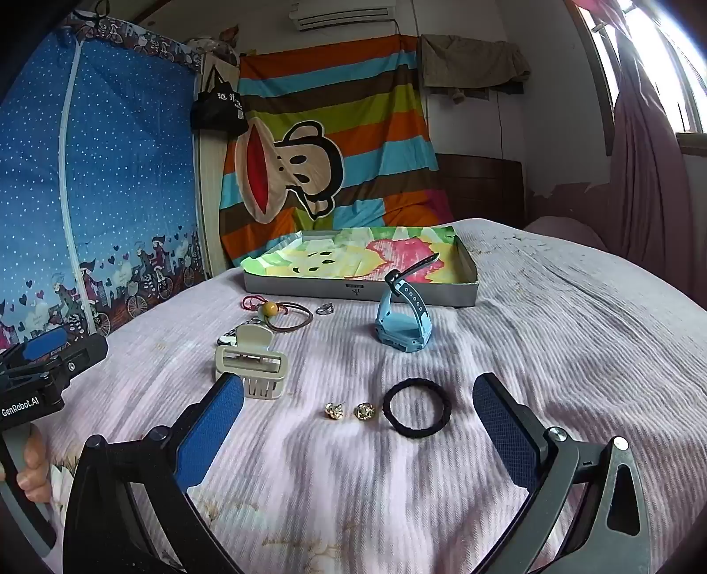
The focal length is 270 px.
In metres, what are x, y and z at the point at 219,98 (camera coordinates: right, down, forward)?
(-0.682, -1.005, 0.961)

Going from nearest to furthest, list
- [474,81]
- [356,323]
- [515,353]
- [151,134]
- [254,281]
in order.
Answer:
[515,353], [356,323], [254,281], [151,134], [474,81]

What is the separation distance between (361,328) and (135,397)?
0.774 ft

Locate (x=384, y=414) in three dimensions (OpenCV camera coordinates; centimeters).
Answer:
(2.1, 8.7, 18.8)

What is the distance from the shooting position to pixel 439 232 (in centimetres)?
52.4

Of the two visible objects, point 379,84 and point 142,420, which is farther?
point 379,84

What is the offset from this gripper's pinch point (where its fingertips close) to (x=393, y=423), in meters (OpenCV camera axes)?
(0.025, 0.052, 0.047)

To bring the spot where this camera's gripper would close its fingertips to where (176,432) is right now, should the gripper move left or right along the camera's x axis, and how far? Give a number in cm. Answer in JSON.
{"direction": "left", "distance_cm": 5.7}

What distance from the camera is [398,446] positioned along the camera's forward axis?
16.0 cm

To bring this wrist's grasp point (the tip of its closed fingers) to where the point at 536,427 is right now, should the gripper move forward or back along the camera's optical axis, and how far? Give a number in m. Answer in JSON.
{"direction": "back", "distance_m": 0.064}

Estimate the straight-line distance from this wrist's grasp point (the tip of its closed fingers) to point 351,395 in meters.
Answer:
0.10

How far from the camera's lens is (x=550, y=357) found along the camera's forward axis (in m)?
0.19

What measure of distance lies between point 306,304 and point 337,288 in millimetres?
46

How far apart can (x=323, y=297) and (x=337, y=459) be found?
0.801 feet

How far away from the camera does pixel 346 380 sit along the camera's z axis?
23.0 centimetres

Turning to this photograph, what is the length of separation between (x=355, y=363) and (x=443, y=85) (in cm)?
185.7

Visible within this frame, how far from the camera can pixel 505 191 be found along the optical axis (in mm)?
1497

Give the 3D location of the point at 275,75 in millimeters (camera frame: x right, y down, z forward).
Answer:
(-536, -1494, 1304)

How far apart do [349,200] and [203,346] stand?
4.400ft

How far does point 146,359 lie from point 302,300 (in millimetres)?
217

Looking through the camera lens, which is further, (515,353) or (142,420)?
(515,353)

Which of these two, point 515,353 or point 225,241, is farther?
point 225,241

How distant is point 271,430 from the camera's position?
16.9 centimetres

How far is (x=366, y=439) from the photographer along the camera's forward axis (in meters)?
0.17

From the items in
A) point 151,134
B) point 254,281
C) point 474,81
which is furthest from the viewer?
point 474,81

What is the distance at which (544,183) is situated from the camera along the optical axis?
4.128 ft

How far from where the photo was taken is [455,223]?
617 mm
